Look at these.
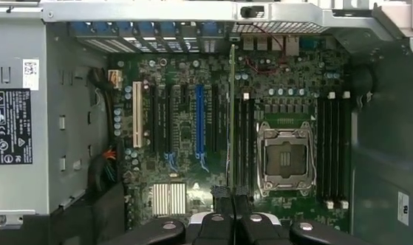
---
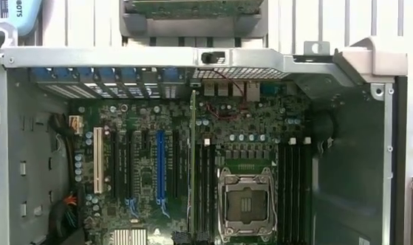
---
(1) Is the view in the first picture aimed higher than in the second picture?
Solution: No.
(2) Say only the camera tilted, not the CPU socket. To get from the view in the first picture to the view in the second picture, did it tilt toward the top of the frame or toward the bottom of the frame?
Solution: Toward the top of the frame.
